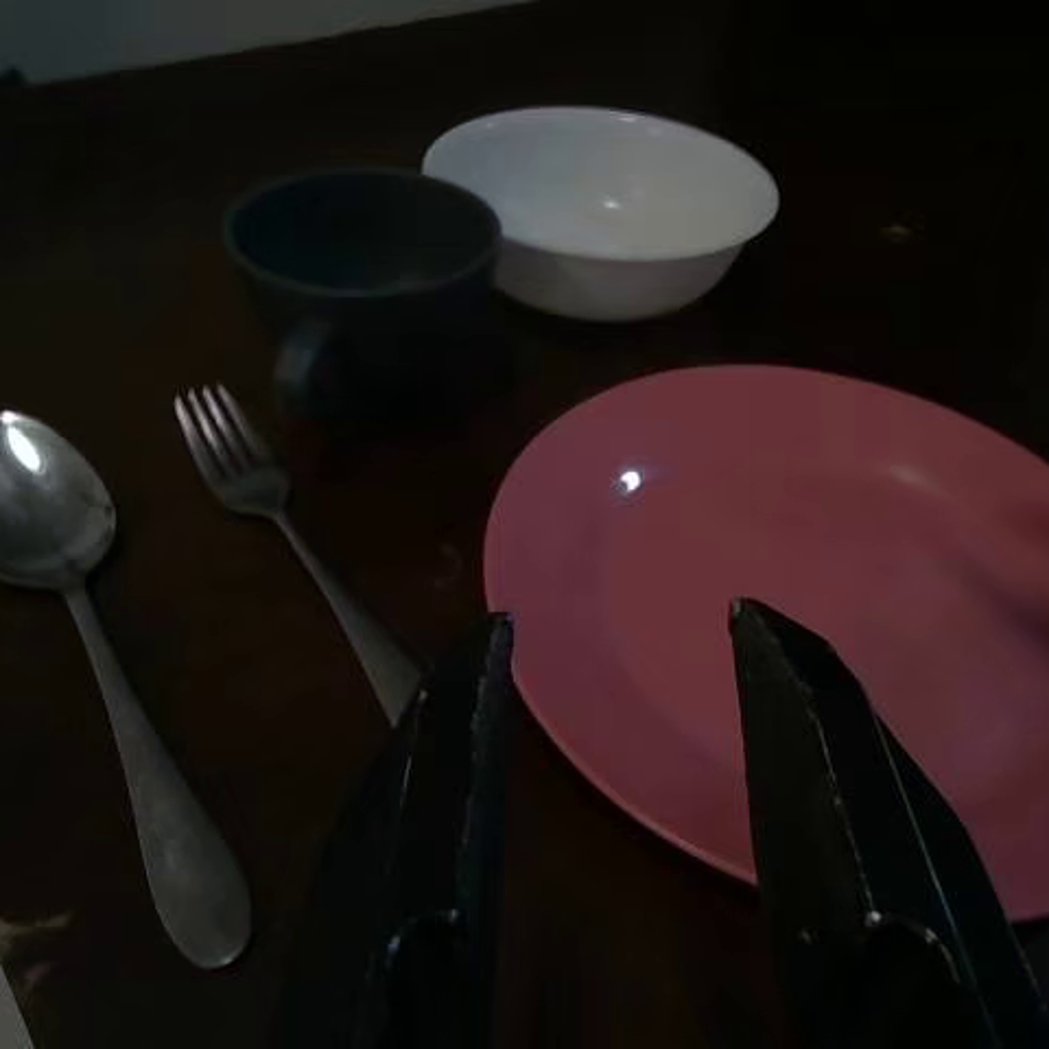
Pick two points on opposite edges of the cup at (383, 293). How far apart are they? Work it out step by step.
True span: about 8.1 cm
Opposite edges: (254, 298), (487, 290)
Span in the image = sqrt((487 - 254)^2 + (298 - 290)^2) = 233 px
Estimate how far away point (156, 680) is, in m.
0.258
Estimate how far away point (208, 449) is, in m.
0.318
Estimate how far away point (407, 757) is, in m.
0.080
